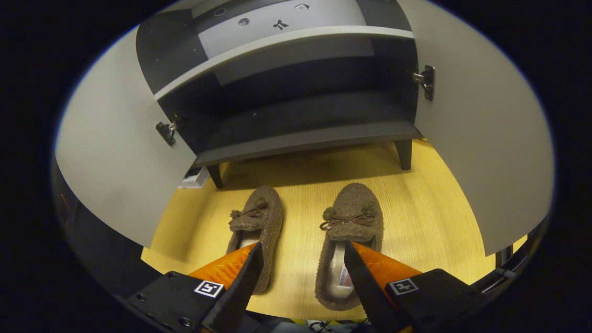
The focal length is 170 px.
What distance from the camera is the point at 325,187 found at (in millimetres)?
338

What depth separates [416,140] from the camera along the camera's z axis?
0.363m

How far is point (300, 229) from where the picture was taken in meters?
0.279

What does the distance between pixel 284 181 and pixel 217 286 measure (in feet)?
1.052

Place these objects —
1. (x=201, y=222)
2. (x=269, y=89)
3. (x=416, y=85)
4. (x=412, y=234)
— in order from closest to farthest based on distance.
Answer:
(x=416, y=85)
(x=412, y=234)
(x=201, y=222)
(x=269, y=89)

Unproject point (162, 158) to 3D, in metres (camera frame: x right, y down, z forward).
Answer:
(-0.246, -0.021, 0.234)

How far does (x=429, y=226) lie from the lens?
203 mm

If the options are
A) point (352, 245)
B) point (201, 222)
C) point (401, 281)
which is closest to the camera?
point (401, 281)

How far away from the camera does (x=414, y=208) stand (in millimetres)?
241

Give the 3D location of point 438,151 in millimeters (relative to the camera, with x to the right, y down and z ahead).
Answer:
(193, -27, 165)

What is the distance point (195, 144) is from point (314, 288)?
1.275 ft

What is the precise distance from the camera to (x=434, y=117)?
0.159 metres

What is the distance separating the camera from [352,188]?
268 millimetres

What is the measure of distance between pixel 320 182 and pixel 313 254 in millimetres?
169

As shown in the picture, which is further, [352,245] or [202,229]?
[202,229]

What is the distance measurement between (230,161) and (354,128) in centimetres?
23.0

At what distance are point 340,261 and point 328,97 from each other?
1.310ft

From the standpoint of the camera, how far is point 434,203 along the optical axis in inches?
9.04

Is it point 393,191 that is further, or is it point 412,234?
point 393,191

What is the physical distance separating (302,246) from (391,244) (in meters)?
0.149

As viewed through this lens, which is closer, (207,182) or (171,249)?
(171,249)

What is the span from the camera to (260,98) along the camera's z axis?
448 mm

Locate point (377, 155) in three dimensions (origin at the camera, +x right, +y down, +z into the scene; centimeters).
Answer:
(19.4, -3.1, 36.5)
